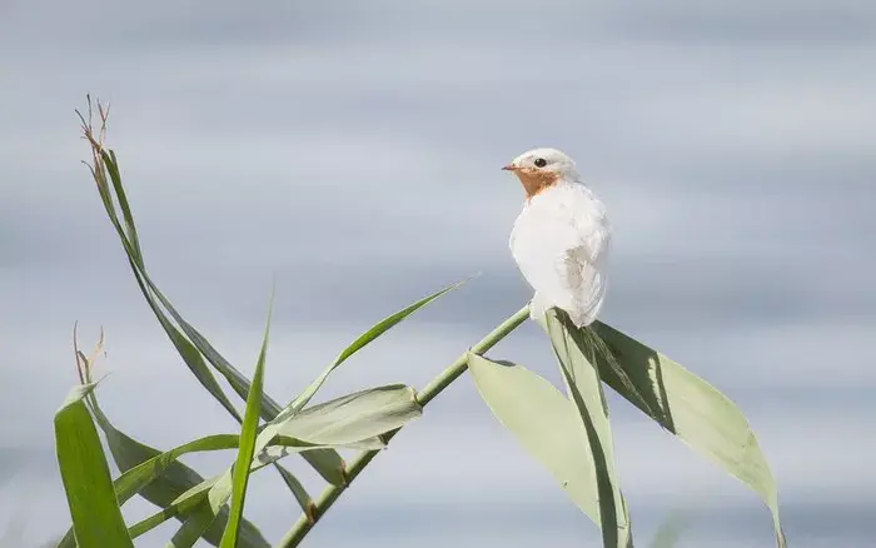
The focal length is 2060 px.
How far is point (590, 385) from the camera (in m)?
1.06
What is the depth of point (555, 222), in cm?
115.6
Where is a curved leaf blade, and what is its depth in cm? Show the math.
Pixel: (541, 426)
Edge pixels: (473, 353), (598, 523)
Span in pixels = √((598 - 473)² + (523 - 353)²) = 211 px
True span ≈ 11.1 cm
Depth = focal length · true span / span in pixels = 2060 · 11.1 / 211 = 108.4 cm
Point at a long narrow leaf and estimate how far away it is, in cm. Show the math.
Pixel: (184, 347)
Edge pixels: (83, 121), (308, 497)
Span in pixels = √((308 - 83)² + (497 - 121)²) = 438 px
True span ≈ 25.0 cm
Depth = focal length · true span / span in pixels = 2060 · 25.0 / 438 = 117.6 cm
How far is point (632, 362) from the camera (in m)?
1.09
